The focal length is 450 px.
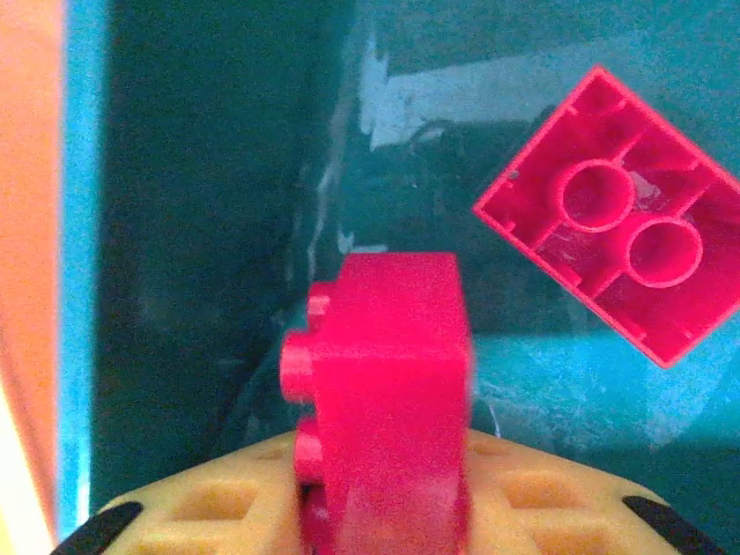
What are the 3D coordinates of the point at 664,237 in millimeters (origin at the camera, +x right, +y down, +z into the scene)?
(57, -8, 87)

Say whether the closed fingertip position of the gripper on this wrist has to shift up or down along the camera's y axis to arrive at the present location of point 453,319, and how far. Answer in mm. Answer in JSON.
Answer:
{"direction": "up", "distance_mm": 30}

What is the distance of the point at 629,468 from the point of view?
11.4 cm

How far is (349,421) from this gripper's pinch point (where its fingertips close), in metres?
0.039

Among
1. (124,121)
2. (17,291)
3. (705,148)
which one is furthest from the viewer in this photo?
(705,148)

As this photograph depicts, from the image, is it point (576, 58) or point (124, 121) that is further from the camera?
point (576, 58)

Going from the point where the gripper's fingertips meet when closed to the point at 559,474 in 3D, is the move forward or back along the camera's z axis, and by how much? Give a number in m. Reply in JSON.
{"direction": "back", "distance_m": 0.024}

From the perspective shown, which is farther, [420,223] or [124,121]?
[420,223]

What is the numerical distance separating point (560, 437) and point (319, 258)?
0.252ft

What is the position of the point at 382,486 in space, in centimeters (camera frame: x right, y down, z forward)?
(0.1, 2.9, 6.2)

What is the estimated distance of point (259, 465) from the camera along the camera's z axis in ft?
0.240

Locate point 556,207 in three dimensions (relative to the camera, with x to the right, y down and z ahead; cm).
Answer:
(3.4, -1.3, 8.4)

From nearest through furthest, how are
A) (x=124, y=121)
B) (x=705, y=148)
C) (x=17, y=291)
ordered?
(x=124, y=121) < (x=17, y=291) < (x=705, y=148)

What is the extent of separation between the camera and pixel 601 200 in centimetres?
8.8

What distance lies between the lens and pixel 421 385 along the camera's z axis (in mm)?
55

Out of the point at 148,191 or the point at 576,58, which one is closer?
the point at 148,191

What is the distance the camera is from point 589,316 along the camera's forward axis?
0.108 metres

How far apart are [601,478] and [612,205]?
4.8cm

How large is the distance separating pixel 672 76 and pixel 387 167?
0.208 feet

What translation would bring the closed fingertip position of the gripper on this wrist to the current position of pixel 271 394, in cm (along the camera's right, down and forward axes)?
(-2.6, -0.7, 1.5)

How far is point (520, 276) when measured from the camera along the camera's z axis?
109mm

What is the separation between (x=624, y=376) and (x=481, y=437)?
0.050 m

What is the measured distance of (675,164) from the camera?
0.270ft

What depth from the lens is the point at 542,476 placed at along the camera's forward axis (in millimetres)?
70

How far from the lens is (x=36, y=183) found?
0.256 feet

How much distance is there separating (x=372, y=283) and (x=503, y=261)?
49 millimetres

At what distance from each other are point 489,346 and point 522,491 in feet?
0.151
